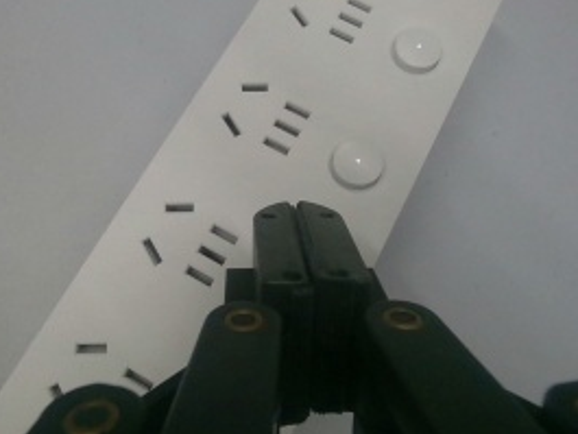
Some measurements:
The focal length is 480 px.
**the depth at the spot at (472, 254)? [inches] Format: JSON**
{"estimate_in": 6.5}

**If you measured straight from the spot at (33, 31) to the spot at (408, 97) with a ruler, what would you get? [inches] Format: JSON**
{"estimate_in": 5.5}

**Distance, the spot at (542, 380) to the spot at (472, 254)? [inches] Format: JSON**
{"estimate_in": 1.7}

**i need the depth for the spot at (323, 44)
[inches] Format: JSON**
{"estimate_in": 5.7}

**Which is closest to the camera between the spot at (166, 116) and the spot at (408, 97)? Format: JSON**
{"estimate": "spot at (408, 97)"}

